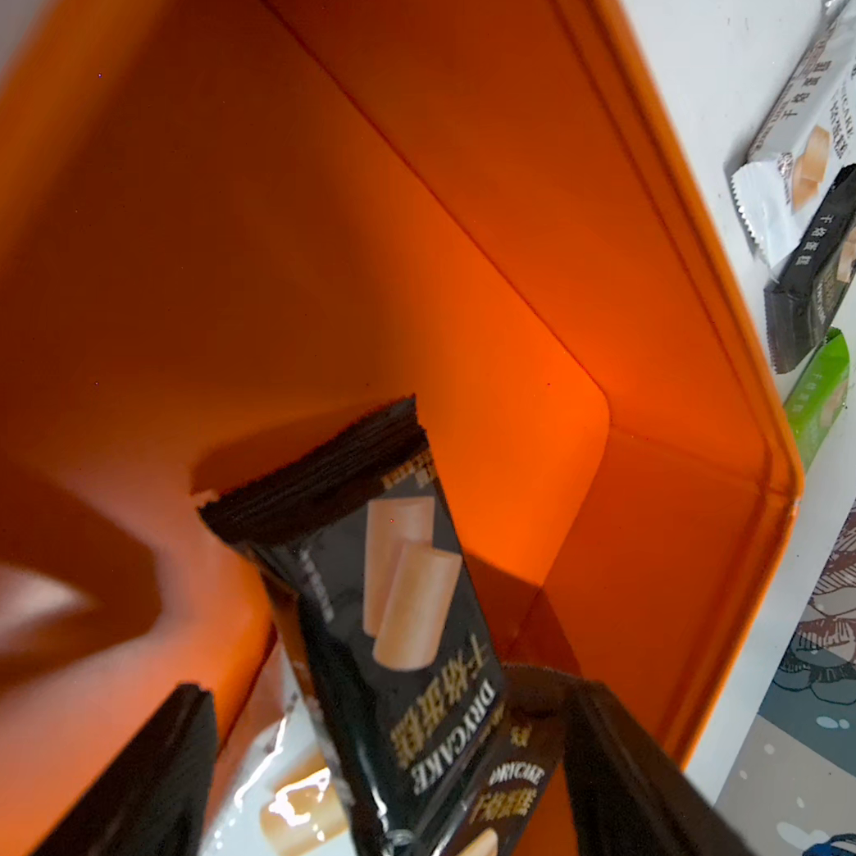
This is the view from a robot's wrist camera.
Towing the black packet near (343, 527) and the green packet near (813, 404) away from the lens together, is the green packet near (813, 404) the trailing one?
no
Seen from the camera, is the motion right or left when the hand shifts sideways from where the green packet near (813, 404) is to where the black packet near (343, 527) is?
left
Scanning this image left to right, as in English, would you reach the green packet near (813, 404) after or before the centre?
after
If you ran a tape measure from the lens to each object, which of the green packet near (813, 404) or the black packet near (343, 527) would give the smaller reading?
the black packet
